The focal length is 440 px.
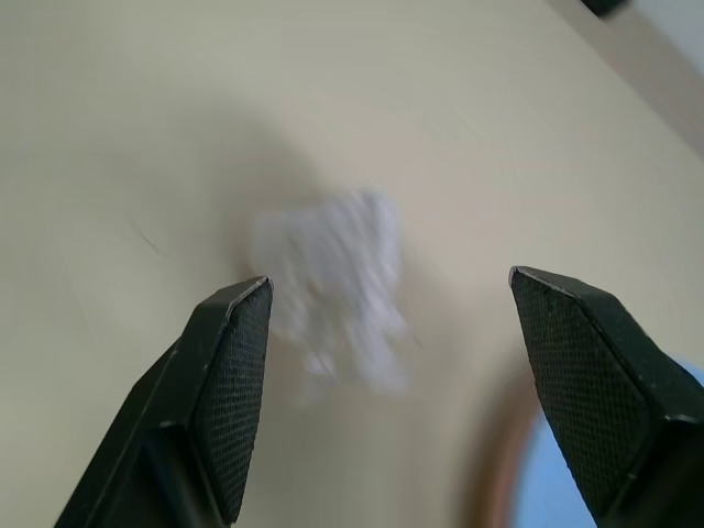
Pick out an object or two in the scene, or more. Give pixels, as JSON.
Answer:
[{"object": "crumpled tissue", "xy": [336, 285]}]

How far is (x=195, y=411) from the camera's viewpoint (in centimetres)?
5.9

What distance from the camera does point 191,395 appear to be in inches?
2.38

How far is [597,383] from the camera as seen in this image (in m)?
0.07

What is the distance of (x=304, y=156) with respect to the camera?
196 mm

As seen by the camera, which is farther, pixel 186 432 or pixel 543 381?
pixel 543 381

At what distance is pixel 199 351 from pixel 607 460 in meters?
0.06

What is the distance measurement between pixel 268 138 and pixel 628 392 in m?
0.17

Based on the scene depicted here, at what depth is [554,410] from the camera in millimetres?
80

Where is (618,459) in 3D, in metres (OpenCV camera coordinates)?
(0.040, 0.028, 0.062)

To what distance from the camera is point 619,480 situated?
62 millimetres

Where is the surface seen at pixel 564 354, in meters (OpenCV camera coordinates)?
(0.039, 0.016, 0.077)

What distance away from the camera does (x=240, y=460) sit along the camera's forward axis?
75mm

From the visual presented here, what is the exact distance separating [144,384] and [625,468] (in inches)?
2.80

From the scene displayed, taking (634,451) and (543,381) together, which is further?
(543,381)

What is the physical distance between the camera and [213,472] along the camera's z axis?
0.210ft

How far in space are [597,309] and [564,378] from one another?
1.4 cm

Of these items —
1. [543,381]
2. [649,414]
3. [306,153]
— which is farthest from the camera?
[306,153]
